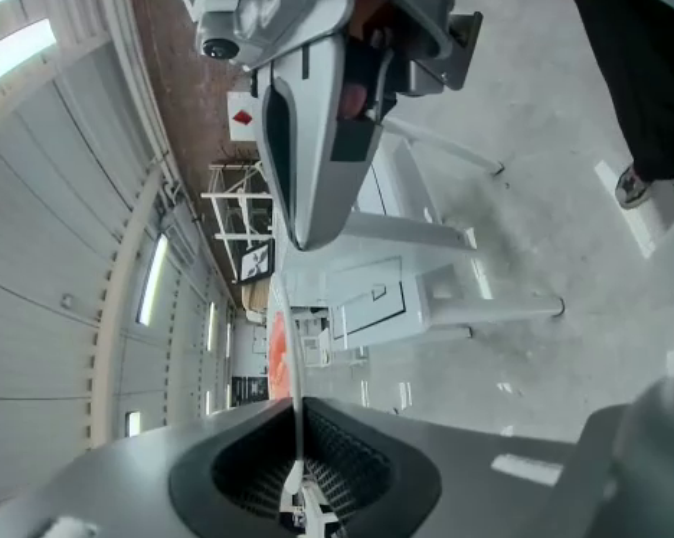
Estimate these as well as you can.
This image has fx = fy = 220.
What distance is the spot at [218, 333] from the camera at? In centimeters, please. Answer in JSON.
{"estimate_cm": 420.8}

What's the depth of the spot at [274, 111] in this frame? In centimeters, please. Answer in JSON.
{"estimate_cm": 11.4}

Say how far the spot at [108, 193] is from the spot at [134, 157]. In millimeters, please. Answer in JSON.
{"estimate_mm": 751}

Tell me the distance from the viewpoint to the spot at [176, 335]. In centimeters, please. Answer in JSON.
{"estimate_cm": 320.6}

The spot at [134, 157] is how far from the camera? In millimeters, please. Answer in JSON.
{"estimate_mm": 1972}

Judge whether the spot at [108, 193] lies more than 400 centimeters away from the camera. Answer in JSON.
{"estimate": false}

